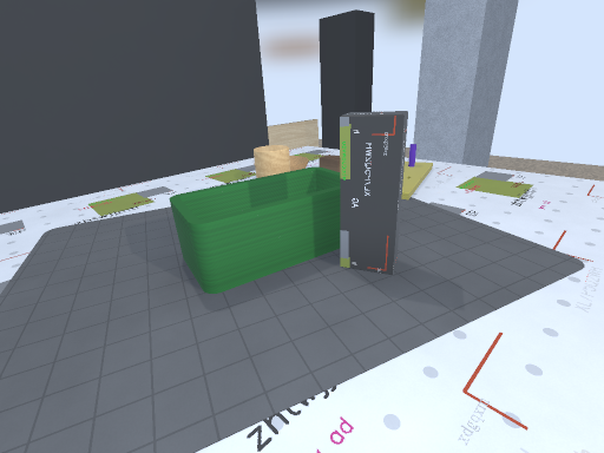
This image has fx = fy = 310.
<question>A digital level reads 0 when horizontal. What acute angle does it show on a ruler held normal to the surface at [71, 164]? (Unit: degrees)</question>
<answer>0</answer>
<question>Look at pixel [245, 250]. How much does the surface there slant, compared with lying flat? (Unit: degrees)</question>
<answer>90</answer>
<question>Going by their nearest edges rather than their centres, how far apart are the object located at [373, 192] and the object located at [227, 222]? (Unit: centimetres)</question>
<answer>1.1</answer>
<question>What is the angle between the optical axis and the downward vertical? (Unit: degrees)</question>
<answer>66</answer>
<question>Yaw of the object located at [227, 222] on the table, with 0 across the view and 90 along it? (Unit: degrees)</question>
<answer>33</answer>
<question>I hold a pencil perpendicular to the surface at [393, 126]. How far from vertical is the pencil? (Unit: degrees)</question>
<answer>90</answer>
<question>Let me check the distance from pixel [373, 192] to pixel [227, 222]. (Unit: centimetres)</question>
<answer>9.7</answer>
